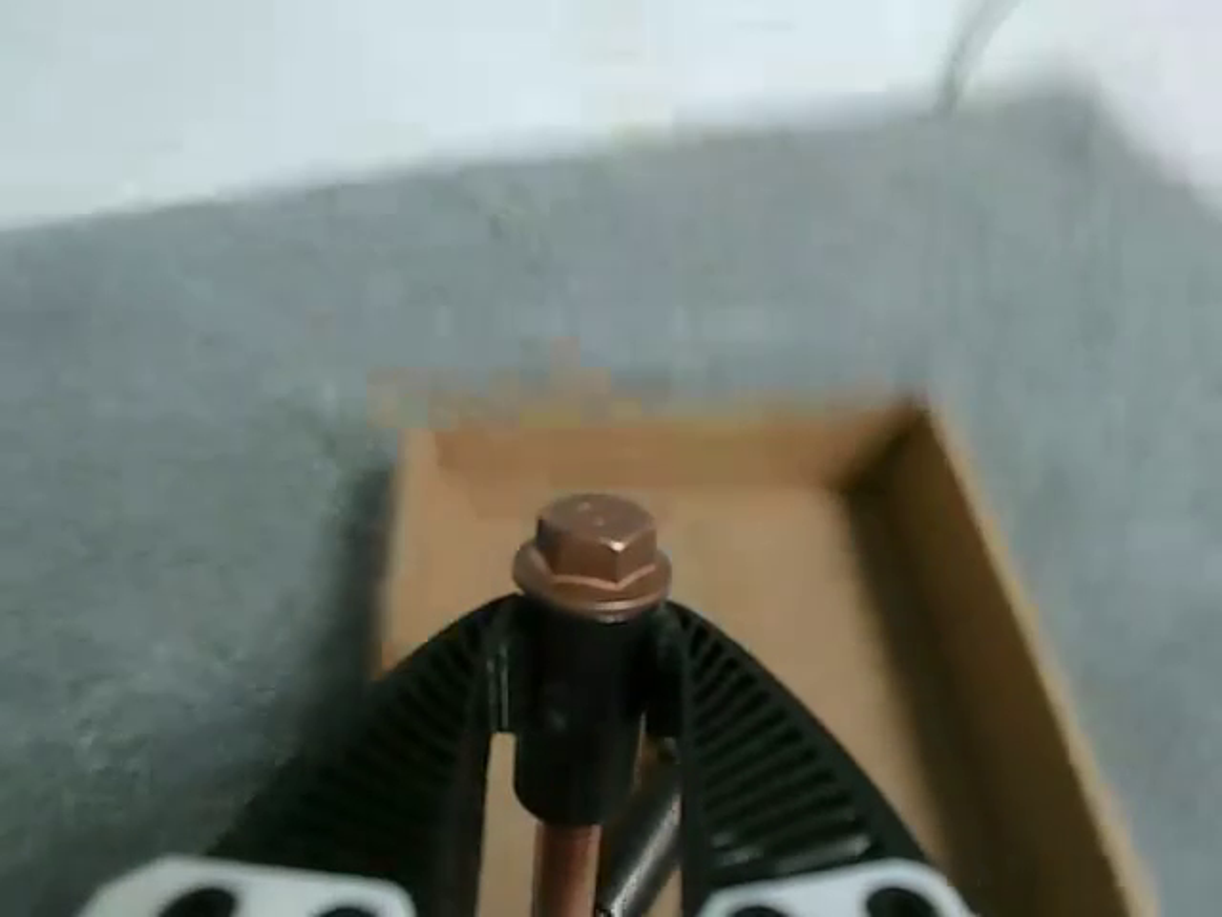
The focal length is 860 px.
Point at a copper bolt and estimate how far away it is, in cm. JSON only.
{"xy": [592, 558], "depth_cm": 11.2}
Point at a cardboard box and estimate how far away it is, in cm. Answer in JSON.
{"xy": [825, 533], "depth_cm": 26.7}
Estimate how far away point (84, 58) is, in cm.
31.7
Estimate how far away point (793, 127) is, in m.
0.441
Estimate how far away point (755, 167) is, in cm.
41.4
